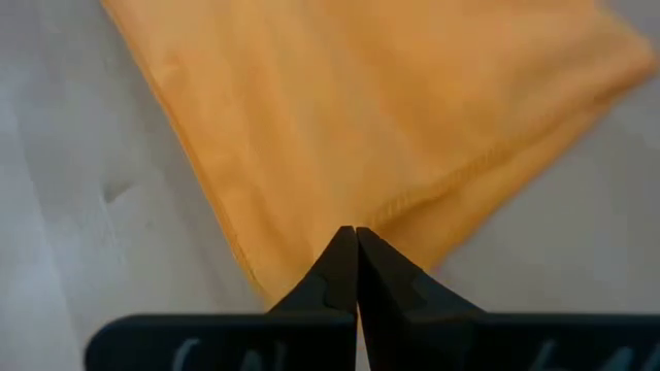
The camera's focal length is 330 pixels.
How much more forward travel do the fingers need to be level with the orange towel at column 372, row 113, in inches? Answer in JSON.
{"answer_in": 2.8}

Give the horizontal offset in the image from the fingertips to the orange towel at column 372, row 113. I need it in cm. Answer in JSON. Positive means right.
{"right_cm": 1.1}

